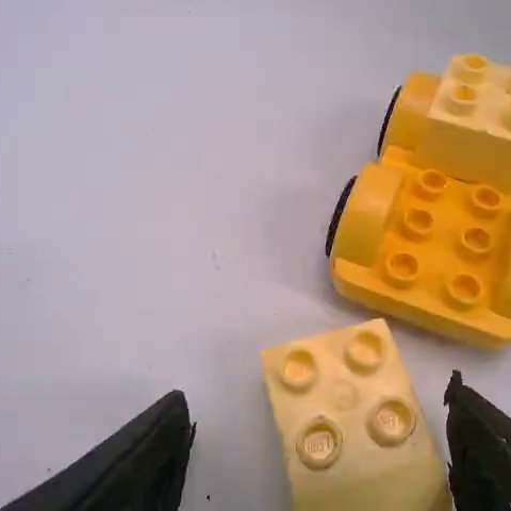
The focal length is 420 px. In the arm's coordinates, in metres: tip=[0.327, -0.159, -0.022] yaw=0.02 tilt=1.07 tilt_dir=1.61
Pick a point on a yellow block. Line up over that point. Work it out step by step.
Yellow block: pixel (359, 426)
Where the gripper would land: (318, 410)
Error right in the picture ≈ 0.009 m
Error up in the picture ≈ -0.005 m
Picture right, in the arm's axes = (cos(yaw), sin(yaw)) = (cos(0.02), sin(0.02)) = (1.000, 0.020)
Picture up, in the arm's axes = (-sin(yaw), cos(yaw)) = (-0.020, 1.000)
Move = error right · picture right + error up · picture up = 0.009 · (1.000, 0.020) + (-0.005) · (-0.020, 1.000) = (0.009, -0.005) m
Target = tip + move = (0.327, -0.159) + (0.009, -0.005) = (0.336, -0.164) m
Distance to move = √(0.009² + (-0.005)²) = 0.010 m
Lined up to begin with (within 0.02 m)? 0.010 < 0.02, so yes
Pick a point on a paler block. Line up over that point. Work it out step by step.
Paler block: pixel (485, 118)
Where the gripper would land: (318, 410)
Error right in the picture ≈ 0.048 m
Error up in the picture ≈ 0.072 m
Picture right, in the arm's axes = (cos(yaw), sin(yaw)) = (cos(0.02), sin(0.02)) = (1.000, 0.020)
Picture up, in the arm's axes = (-sin(yaw), cos(yaw)) = (-0.020, 1.000)
Move = error right · picture right + error up · picture up = 0.048 · (1.000, 0.020) + 0.072 · (-0.020, 1.000) = (0.047, 0.073) m
Target = tip + move = (0.327, -0.159) + (0.047, 0.073) = (0.374, -0.086) m
Distance to move = √(0.047² + 0.073²) = 0.087 m
Lined up to begin with (within 0.02 m)? 0.087 ≥ 0.02, so no
